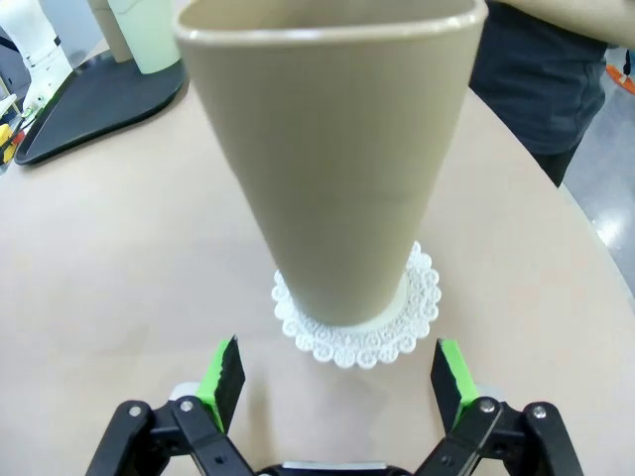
**How far off is the spot at pixel x=287, y=348 from whoever took this picture? Report lengths in cm. Tell me briefly.**
Roughly 19.0 centimeters.

**How far are the spot at pixel x=201, y=351 and the spot at pixel x=112, y=297 from each other? Report lengths in cm. Answer in a sentence.**
My estimate is 8.5 centimeters.

**Distance from the spot at pixel x=369, y=150 to the spot at pixel x=380, y=83? Report lengths in cm. Tell me briefly.**
1.9 centimeters or so.

**Which has the lower depth value, the spot at pixel x=369, y=150 or the spot at pixel x=112, y=297? Answer in a sentence.**
That's the spot at pixel x=369, y=150.

**Find which of the spot at pixel x=380, y=83 and the spot at pixel x=83, y=210 lies farther from the camera. Answer in a sentence.**
The spot at pixel x=83, y=210 is deeper.

**Tell me the distance from the viewpoint to the spot at pixel x=201, y=351. Report lengths in cm. Answer in a sentence.**
It's roughly 19.2 centimeters from the lens.

